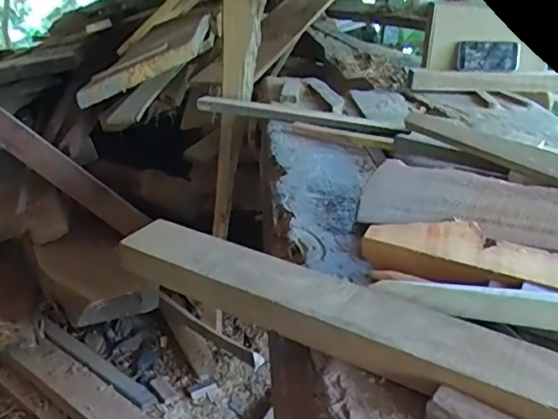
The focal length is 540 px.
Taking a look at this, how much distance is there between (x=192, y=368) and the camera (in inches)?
55.07

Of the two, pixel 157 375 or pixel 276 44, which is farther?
pixel 276 44

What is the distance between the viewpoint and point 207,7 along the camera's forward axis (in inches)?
56.99

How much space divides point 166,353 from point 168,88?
785 millimetres

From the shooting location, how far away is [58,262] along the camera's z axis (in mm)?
1508

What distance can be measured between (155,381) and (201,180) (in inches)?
24.00

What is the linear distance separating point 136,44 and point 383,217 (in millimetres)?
1000

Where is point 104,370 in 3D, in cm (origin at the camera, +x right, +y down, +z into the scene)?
(-44.7, 41.3, 137.5)

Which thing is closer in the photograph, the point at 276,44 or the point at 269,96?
the point at 269,96

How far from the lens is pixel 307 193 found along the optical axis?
0.831 metres

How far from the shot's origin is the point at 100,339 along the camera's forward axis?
1.484 meters

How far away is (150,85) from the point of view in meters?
1.543

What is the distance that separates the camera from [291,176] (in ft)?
2.902

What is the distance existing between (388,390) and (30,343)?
46.07 inches

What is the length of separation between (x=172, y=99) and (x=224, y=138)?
47.2 centimetres

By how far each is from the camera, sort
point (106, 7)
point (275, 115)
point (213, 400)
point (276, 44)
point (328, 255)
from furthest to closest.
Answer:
1. point (106, 7)
2. point (276, 44)
3. point (213, 400)
4. point (275, 115)
5. point (328, 255)

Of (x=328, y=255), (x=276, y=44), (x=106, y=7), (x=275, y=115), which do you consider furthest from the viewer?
(x=106, y=7)

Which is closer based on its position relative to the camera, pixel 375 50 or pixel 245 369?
pixel 245 369

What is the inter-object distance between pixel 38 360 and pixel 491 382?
125.7 cm

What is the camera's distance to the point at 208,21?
1487 millimetres

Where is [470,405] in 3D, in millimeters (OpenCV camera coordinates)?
(153, 156, 429)

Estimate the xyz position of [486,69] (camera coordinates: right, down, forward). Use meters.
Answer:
(0.509, -0.344, 1.318)

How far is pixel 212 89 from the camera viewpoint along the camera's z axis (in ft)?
5.210
